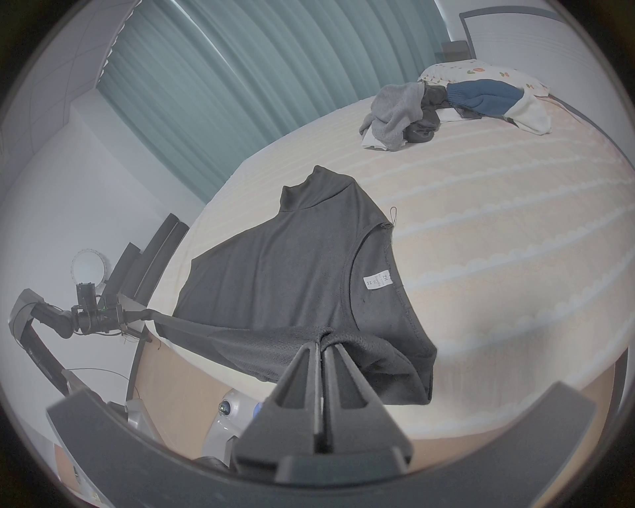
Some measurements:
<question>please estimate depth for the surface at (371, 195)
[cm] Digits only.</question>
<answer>29.1</answer>
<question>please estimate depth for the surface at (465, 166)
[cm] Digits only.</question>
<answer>22.0</answer>
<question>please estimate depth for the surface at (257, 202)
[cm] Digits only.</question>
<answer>53.7</answer>
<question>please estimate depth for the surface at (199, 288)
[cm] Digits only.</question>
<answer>41.0</answer>
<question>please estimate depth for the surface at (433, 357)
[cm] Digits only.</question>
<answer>12.5</answer>
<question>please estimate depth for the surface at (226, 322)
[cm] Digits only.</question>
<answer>27.6</answer>
